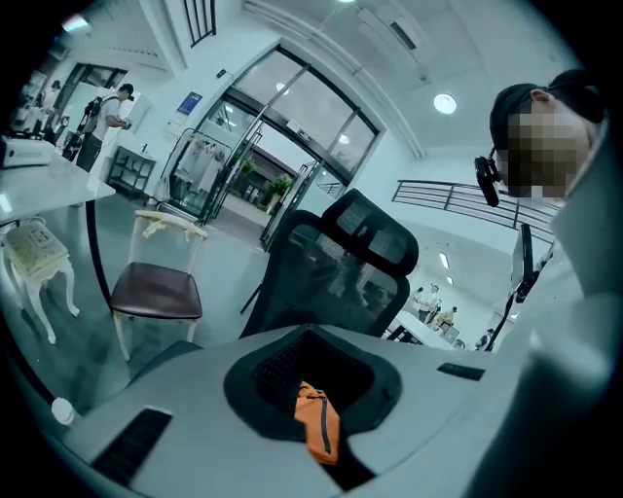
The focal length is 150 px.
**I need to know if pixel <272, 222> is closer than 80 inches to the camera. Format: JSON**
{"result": false}

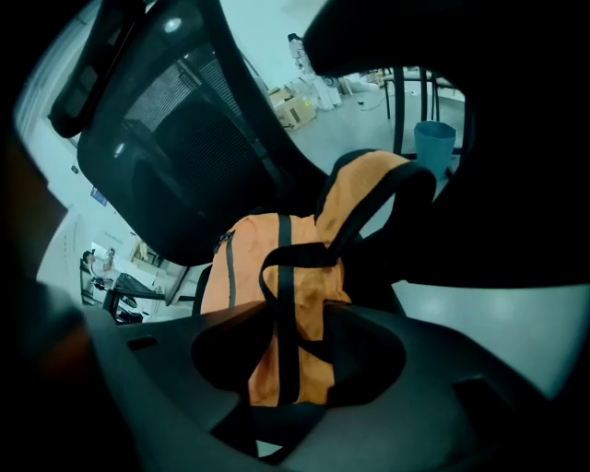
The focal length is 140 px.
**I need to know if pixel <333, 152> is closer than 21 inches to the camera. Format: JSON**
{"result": false}

